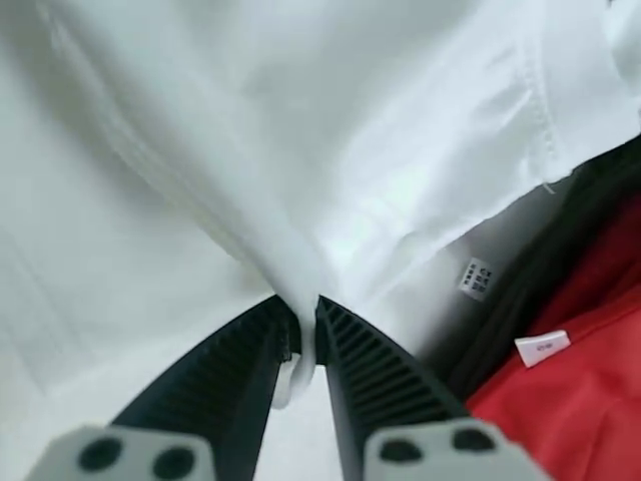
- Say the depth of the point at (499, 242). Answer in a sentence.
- From where the picture was taken, the point at (499, 242) is about 174 millimeters away.
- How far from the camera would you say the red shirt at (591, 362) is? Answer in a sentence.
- Measured from the camera, the red shirt at (591, 362) is 143 millimeters away.
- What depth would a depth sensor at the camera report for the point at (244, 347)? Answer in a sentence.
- Measured from the camera, the point at (244, 347) is 108 millimeters away.
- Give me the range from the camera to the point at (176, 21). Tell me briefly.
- The depth of the point at (176, 21) is 127 millimeters.
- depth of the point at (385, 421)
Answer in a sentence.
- The range from the camera to the point at (385, 421) is 86 millimeters.
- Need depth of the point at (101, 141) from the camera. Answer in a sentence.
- Along the camera's viewing axis, the point at (101, 141) is 130 millimeters out.
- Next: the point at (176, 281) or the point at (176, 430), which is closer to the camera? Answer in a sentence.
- The nearer to the camera, of the point at (176, 281) and the point at (176, 430), is the point at (176, 430).
